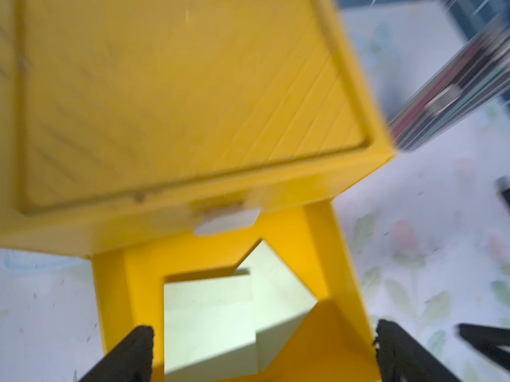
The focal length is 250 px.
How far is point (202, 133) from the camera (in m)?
0.116
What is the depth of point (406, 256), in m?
0.357
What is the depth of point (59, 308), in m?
0.274
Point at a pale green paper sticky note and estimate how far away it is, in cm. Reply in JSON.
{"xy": [210, 351], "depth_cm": 21.1}
